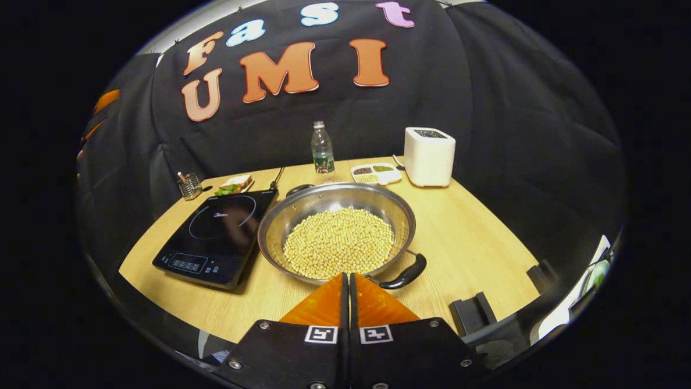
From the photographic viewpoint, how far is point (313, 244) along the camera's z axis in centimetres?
30.1

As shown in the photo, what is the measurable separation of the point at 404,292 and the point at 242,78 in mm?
925

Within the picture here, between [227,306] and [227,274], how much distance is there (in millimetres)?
58

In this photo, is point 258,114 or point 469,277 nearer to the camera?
point 469,277

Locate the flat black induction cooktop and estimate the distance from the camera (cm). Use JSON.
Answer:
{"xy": [214, 229], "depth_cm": 30.8}

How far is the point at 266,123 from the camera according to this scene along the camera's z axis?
2.216ft

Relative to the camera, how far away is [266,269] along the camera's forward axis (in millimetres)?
259

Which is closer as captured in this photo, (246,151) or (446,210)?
(446,210)

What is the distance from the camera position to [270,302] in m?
0.200

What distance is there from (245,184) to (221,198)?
0.138m

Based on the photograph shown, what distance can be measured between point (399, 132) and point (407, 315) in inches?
31.68

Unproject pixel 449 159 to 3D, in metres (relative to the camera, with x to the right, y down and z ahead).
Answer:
(0.267, -0.103, 0.417)

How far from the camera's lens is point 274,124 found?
687 millimetres

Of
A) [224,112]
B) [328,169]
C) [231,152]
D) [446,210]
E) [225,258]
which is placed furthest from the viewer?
[231,152]

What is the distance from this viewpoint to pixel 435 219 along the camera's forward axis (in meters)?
0.345

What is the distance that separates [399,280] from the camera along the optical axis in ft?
0.579

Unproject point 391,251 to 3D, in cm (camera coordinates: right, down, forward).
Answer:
(7.0, 9.9, 26.4)

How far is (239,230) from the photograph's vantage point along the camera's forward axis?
30.5 cm

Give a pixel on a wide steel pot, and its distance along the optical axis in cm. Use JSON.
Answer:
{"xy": [336, 227], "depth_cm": 33.0}
